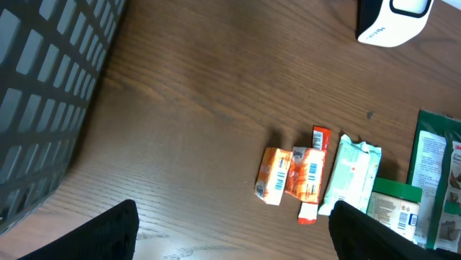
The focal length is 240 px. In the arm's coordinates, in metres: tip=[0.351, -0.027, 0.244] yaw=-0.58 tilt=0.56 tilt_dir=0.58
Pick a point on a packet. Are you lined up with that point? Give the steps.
Packet: pixel (269, 186)
Spot straight below the gripper: (188, 162)
Offset right in the image ≈ 0.103 m
Offset up in the image ≈ -0.030 m
Image right, in the arm's axes = (cos(yaw), sin(yaw)) = (cos(-0.58), sin(-0.58)) = (0.836, -0.548)
Image up, in the arm's axes = (-sin(yaw), cos(yaw)) = (0.548, 0.836)
Move = offset right × image right + offset up × image up = 0.103 × (0.836, -0.548) + (-0.030) × (0.548, 0.836) = (0.070, -0.082) m
New position = tip + move = (0.351, -0.027) + (0.070, -0.082) = (0.421, -0.109) m
Distance to move = √(0.070² + (-0.082)²) = 0.108 m
Lined up (within 0.02 m)? 0.108 ≥ 0.02, so no
